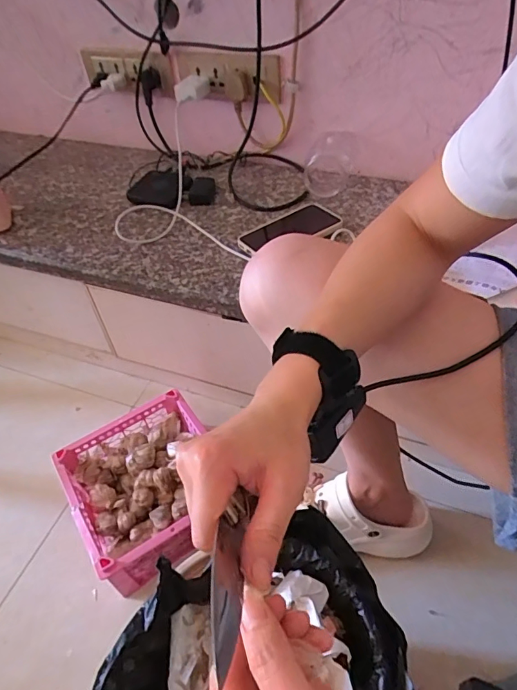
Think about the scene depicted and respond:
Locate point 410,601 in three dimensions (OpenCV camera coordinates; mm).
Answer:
(219, 368, 645)

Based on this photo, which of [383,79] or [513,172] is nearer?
[513,172]

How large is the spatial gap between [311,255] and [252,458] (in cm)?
21.9

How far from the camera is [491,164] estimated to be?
26.9 centimetres

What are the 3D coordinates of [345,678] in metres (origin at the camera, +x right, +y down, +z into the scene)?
(0.077, 0.295, 0.398)

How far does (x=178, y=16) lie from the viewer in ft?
2.612

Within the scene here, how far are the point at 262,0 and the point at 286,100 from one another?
16.2 cm

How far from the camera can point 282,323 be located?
0.409 metres

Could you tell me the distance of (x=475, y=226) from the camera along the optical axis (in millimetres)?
323

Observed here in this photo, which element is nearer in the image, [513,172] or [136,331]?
[513,172]

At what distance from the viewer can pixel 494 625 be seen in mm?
611

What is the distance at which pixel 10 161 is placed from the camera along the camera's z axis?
3.420 feet

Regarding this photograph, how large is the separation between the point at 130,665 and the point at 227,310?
0.413 meters

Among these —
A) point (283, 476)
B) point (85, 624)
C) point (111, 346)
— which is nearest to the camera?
point (283, 476)

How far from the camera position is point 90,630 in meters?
0.640

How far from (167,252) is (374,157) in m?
0.429

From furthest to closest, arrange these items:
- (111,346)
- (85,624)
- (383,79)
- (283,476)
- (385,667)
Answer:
(111,346)
(383,79)
(85,624)
(385,667)
(283,476)

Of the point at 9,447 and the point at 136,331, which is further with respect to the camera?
the point at 9,447

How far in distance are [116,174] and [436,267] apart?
0.765 m

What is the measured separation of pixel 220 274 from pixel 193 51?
0.424 meters

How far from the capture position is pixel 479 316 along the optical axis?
0.402 meters

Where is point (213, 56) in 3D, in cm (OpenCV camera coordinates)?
(-8.0, -50.9, 79.2)

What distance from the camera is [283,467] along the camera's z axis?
25.2 centimetres
